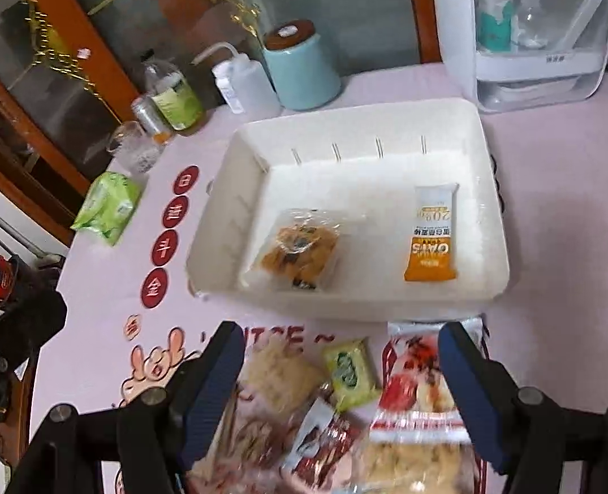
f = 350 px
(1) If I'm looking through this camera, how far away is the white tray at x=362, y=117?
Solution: 0.391 m
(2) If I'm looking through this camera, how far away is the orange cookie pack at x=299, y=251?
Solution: 0.361 m
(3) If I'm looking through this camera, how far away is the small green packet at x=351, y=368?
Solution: 0.307 m
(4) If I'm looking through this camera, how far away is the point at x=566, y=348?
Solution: 0.251 m
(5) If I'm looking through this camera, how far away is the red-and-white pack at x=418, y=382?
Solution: 0.257 m
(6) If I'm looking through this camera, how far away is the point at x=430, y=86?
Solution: 0.489 m
